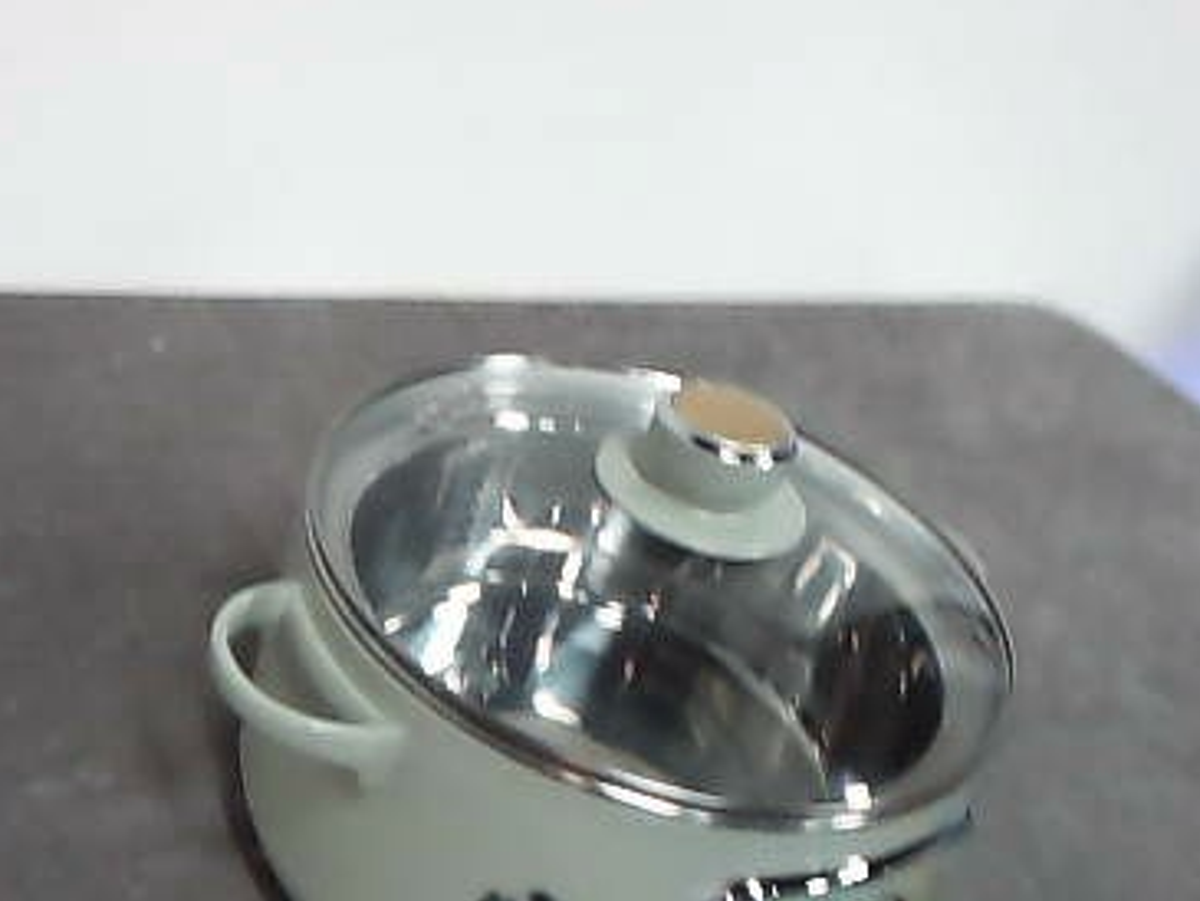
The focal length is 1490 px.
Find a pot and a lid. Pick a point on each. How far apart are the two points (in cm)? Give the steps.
Pot: at (603, 649), depth: about 58.0 cm
Lid: at (609, 560), depth: about 50.5 cm
Offset in the image plane: about 3.1 cm
Depth offset = 58.0 - 50.5 = 7.5 cm
Total distance = sqrt(offset in the image plane^2 + depth offset^2) = sqrt(3.1^2 + 7.5^2) = 8.1 cm
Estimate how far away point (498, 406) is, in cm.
53.8
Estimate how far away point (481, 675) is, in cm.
58.5
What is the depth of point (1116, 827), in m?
0.672
